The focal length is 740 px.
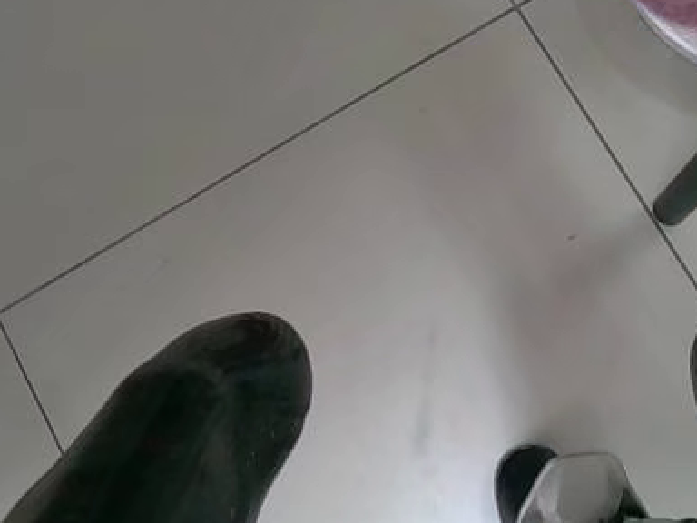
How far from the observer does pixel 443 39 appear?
699 millimetres

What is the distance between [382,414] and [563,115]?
12.57 inches

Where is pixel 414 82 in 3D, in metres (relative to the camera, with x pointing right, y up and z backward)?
(0.063, 0.168, -0.703)

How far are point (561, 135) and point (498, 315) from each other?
176 mm

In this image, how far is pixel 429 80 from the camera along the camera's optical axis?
700mm

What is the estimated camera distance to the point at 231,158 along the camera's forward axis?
72.4cm

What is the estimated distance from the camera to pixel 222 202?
28.44 inches

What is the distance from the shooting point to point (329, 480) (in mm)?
658

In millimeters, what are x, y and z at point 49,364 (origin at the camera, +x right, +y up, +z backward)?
(-280, -98, -734)

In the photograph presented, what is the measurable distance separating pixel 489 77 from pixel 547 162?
9.9cm

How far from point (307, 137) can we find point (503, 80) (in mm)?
192

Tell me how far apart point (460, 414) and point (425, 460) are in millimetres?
50

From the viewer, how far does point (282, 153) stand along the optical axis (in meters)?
0.718

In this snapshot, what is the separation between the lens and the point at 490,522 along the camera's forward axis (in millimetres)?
624

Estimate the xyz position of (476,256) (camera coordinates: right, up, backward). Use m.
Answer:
(0.116, 0.004, -0.662)

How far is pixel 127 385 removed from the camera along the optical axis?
0.250 ft

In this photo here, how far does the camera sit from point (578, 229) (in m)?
0.645

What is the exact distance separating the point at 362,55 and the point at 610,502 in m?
0.505
